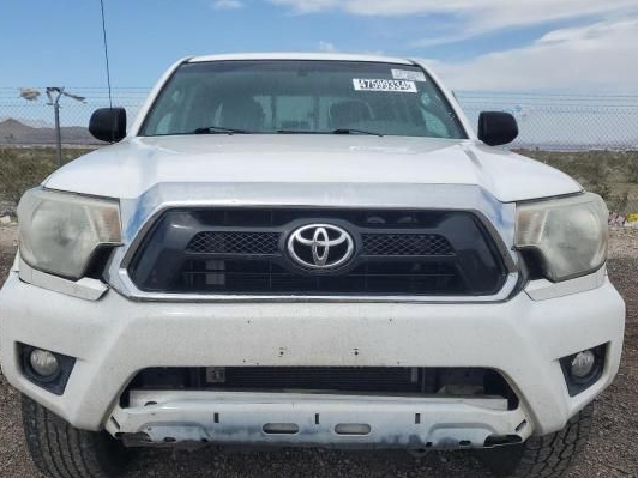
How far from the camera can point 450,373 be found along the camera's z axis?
80.5 inches

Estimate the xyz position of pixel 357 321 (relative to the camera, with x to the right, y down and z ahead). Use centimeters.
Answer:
(11, 24, 189)

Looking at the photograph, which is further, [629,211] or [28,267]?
[629,211]

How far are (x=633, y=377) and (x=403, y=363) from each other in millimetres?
2610

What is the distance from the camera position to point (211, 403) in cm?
194

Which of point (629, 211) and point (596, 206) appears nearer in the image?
point (596, 206)

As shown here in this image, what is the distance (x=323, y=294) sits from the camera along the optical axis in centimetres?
193

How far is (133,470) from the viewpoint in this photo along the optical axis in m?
2.69

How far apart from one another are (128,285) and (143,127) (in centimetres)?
158

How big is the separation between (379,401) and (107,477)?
3.98ft

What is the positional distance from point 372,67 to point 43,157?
2287 cm

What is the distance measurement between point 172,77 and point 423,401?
2.48 meters

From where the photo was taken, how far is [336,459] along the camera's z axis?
2.83 meters

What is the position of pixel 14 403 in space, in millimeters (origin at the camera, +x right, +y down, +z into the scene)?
(-1594, 861, 3355)

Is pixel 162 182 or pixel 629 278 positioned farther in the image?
pixel 629 278

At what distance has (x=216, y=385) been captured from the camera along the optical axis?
2049mm

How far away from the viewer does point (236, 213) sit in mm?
1937

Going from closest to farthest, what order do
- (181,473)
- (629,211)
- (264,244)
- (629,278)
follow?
(264,244)
(181,473)
(629,278)
(629,211)

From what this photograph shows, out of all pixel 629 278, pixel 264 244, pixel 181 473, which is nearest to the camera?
pixel 264 244

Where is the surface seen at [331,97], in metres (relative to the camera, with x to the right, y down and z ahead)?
(0.07, -0.74, 3.42)

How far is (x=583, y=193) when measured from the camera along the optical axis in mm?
2222

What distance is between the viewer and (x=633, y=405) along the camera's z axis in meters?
3.49

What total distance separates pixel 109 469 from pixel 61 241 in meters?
0.99
